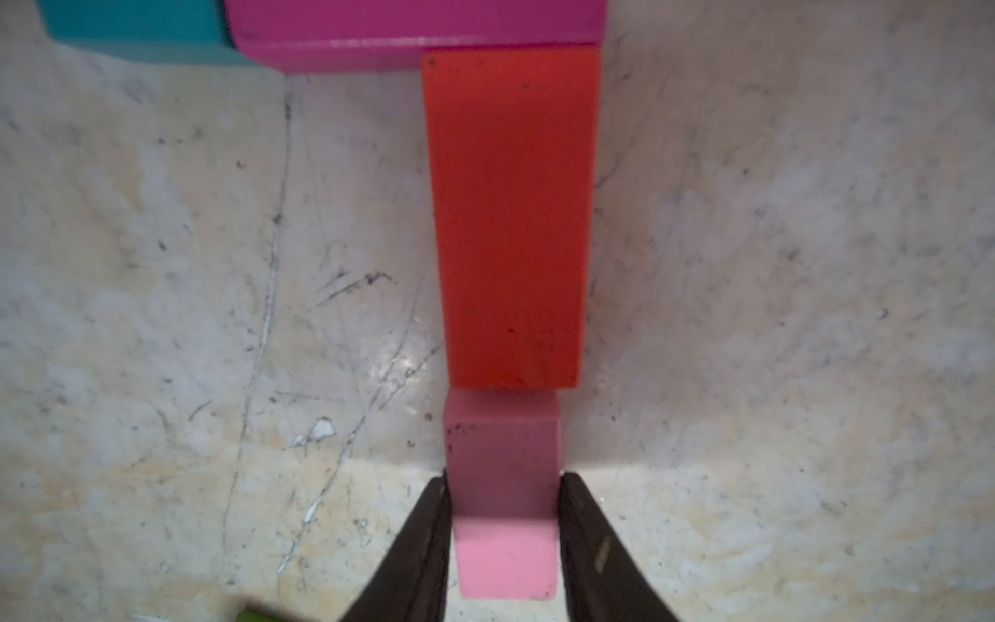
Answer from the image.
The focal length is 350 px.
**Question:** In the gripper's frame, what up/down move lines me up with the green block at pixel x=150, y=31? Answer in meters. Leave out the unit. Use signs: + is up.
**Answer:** 0.101

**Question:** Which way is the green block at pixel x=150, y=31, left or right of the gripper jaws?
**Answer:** left

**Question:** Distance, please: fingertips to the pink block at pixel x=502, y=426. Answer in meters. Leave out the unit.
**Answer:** 0.029

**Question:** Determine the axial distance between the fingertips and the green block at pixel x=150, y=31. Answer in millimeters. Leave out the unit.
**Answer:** 10

